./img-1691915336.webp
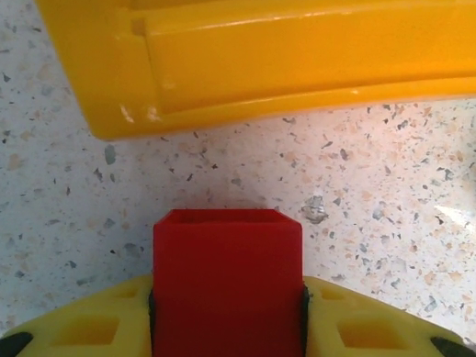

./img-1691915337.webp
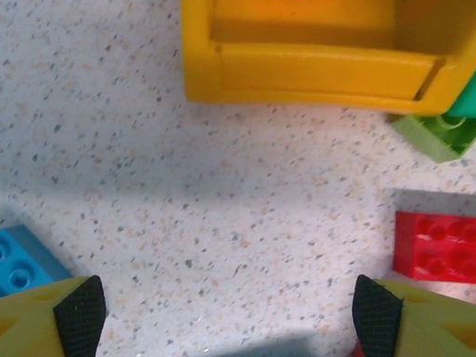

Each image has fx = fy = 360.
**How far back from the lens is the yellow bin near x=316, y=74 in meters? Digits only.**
0.153

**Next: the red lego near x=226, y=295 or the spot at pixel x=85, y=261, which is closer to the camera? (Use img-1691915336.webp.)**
red lego near x=226, y=295

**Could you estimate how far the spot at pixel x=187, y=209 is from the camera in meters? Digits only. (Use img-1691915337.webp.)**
0.183

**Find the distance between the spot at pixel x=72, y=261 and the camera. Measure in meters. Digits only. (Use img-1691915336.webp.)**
0.102

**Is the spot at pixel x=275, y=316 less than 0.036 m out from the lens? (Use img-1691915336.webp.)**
no

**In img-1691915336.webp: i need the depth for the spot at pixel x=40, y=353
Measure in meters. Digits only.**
0.056

